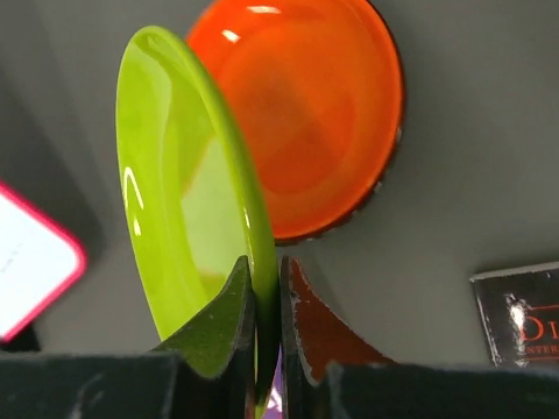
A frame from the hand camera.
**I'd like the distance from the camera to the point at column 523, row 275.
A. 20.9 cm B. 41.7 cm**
A

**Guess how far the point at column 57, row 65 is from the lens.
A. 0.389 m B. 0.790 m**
A

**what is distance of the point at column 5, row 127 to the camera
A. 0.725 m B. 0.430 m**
B

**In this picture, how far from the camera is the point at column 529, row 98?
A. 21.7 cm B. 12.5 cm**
A

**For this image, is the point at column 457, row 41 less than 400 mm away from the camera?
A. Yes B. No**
A

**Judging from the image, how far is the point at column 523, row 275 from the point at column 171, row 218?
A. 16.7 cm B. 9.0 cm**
A

